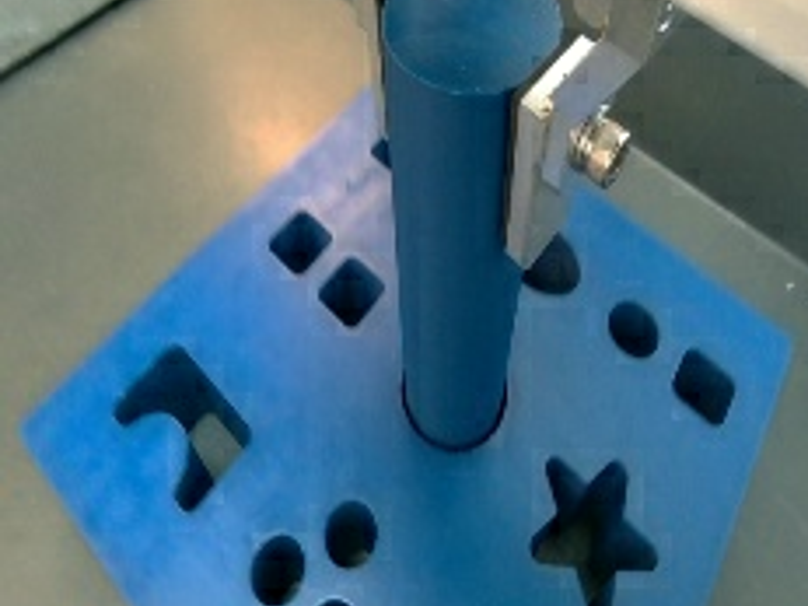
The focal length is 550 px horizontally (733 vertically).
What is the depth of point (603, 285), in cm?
25.3
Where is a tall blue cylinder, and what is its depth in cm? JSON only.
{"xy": [463, 33], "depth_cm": 11.1}
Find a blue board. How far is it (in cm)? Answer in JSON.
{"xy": [281, 313], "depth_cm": 23.8}
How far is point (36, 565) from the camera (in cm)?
23.4
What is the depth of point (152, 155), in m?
0.339
